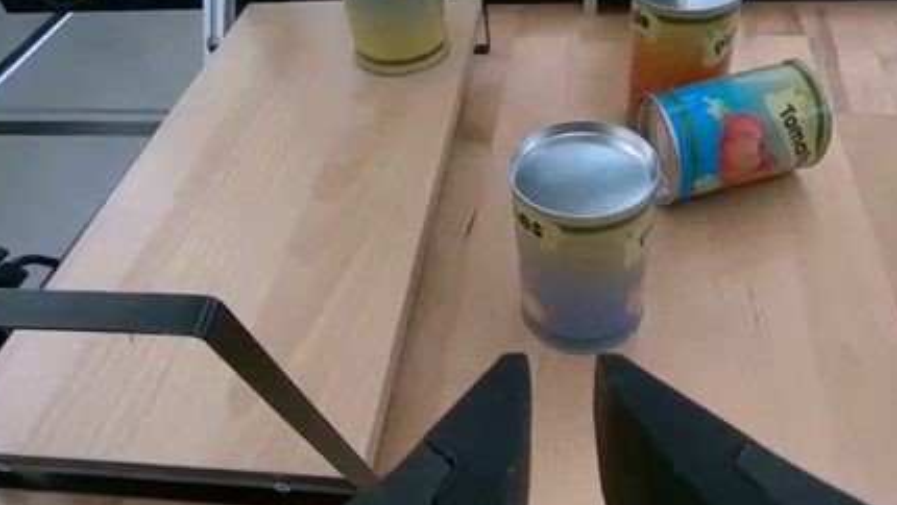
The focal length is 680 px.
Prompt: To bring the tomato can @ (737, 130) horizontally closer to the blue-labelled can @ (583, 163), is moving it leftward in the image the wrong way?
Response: no

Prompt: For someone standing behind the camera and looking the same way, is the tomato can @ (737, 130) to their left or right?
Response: right

